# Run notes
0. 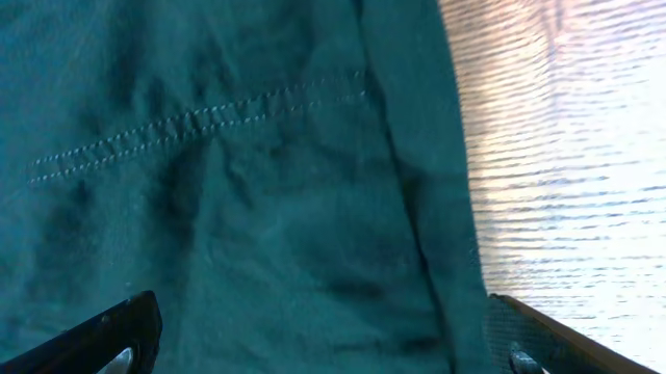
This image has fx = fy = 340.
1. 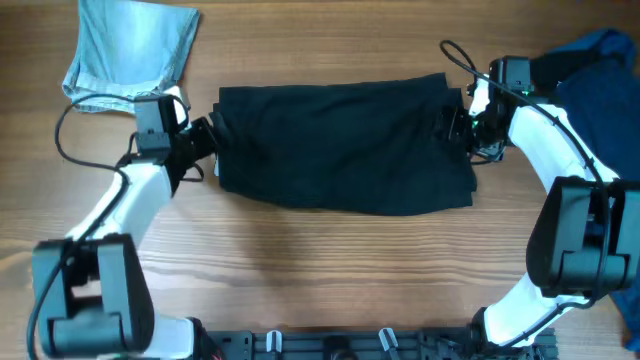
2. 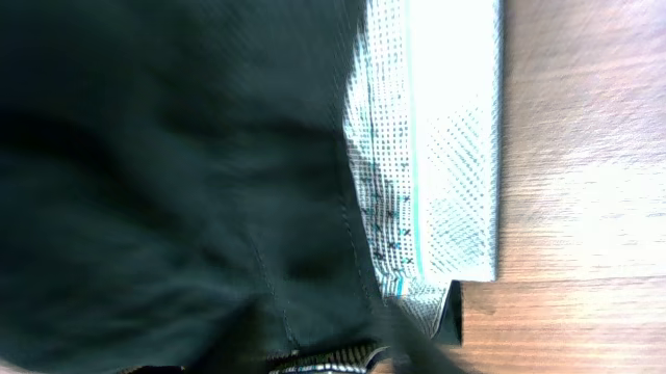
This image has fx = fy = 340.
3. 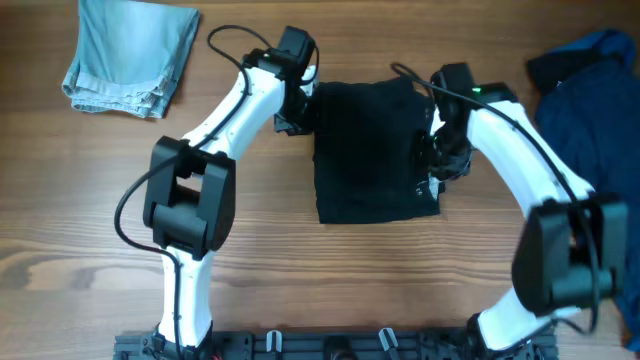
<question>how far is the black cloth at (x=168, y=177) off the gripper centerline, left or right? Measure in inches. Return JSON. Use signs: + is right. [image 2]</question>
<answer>{"right_in": -2.8}</answer>
